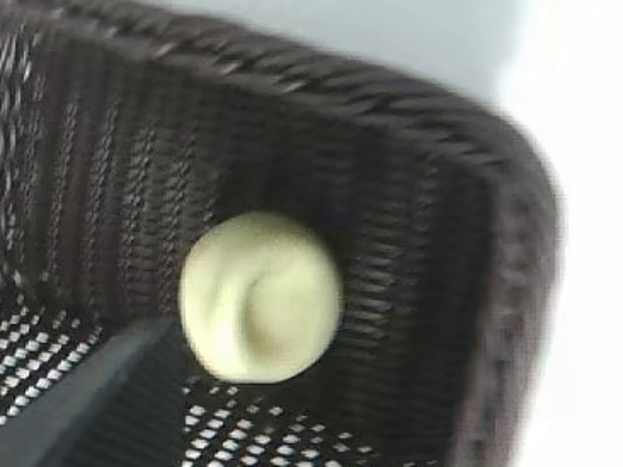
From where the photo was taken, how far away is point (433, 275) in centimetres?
30.2

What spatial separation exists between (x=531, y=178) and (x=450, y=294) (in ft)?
0.167

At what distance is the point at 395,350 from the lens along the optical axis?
31.3cm

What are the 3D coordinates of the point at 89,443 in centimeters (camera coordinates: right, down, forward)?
(-2.2, 2.1, 9.5)

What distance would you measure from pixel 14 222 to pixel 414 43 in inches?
6.97

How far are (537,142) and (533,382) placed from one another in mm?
81

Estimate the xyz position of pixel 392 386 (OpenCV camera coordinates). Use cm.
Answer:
(2.9, 5.4, 31.7)

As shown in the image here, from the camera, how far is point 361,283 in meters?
0.314

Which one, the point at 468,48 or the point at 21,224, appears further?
the point at 21,224

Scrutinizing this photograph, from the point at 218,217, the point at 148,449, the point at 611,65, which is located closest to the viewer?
the point at 148,449

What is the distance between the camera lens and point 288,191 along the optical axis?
1.035 ft

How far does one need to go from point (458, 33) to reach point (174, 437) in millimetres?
199

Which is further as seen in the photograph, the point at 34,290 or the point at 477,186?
the point at 34,290

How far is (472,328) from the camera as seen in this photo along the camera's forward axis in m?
0.301

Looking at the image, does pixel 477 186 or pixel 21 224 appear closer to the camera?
pixel 477 186

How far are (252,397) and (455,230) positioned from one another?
0.104m

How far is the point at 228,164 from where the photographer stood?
32.2cm

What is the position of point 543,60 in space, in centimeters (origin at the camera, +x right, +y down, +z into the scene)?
(7.6, -5.6, 27.6)

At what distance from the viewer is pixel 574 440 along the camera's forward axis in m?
0.298

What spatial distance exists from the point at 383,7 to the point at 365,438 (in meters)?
0.155

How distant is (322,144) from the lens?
306 millimetres

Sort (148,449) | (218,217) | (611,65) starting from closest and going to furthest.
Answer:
(148,449) → (611,65) → (218,217)

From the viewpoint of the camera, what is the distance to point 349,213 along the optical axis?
0.308 metres
